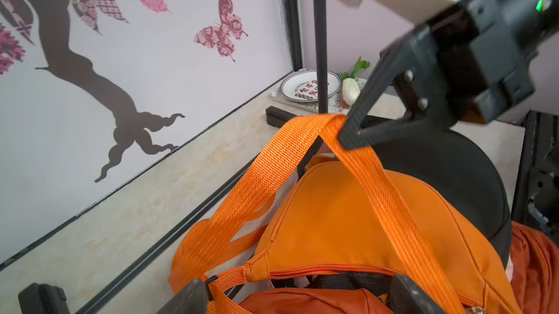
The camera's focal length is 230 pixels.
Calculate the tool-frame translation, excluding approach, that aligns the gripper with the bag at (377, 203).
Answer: 0.069 meters right, 0.024 meters down.
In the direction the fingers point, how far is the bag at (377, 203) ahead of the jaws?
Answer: About 0.093 meters.
